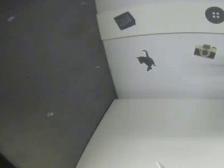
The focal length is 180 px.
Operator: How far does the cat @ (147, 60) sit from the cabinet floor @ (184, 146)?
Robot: 23 cm
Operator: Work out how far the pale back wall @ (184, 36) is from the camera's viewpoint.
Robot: 33 cm
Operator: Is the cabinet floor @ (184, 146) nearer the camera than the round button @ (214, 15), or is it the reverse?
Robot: The cabinet floor
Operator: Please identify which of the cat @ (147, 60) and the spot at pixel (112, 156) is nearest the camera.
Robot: The spot at pixel (112, 156)
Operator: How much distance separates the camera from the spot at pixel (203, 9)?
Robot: 29 cm
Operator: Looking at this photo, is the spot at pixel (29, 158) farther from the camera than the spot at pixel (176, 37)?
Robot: No
